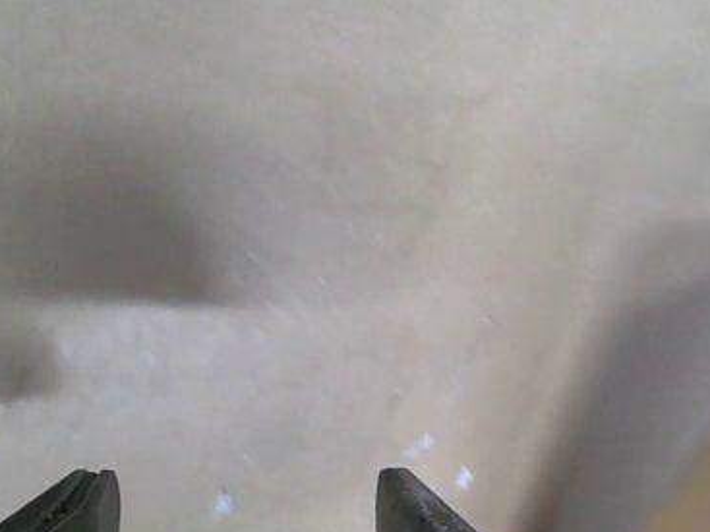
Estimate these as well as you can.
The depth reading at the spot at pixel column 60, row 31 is 138 mm.
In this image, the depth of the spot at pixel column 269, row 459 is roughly 193 mm.
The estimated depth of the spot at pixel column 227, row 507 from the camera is 192 mm.
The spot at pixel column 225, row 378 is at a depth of 178 mm.
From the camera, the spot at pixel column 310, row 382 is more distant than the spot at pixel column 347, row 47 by 25 mm.
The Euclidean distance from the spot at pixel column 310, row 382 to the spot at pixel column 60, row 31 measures 92 mm.
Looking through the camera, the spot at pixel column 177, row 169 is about 156 mm away.
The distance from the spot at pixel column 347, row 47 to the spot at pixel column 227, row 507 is 107 mm.
